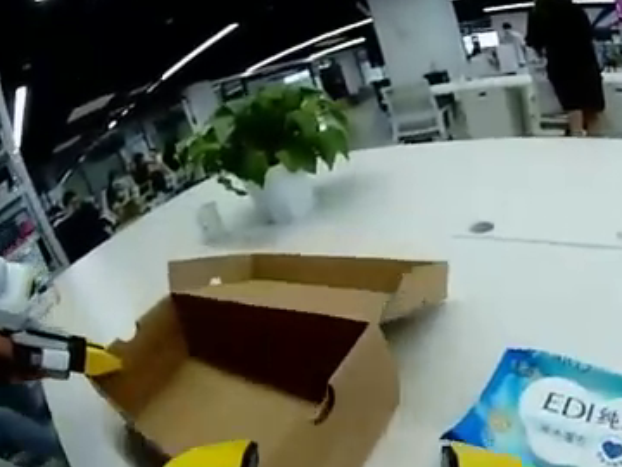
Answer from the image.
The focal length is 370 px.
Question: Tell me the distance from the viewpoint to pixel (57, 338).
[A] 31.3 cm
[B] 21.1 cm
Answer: [A] 31.3 cm

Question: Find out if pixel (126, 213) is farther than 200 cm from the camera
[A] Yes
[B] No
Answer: [A] Yes

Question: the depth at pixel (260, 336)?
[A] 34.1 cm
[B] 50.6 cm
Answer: [A] 34.1 cm

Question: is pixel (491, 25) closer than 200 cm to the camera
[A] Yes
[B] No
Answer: [B] No

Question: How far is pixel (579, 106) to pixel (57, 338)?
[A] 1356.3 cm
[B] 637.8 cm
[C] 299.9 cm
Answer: [C] 299.9 cm

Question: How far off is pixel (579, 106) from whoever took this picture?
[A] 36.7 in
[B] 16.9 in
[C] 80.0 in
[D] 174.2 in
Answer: [C] 80.0 in

